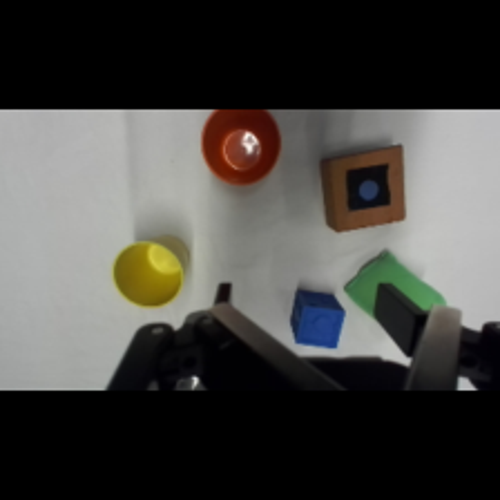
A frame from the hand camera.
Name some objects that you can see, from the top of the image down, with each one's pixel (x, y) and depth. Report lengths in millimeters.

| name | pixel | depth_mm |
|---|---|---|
| orange cup | [239, 146] | 343 |
| brown wooden block | [344, 210] | 330 |
| yellow cup | [146, 273] | 364 |
| blue cube | [318, 318] | 352 |

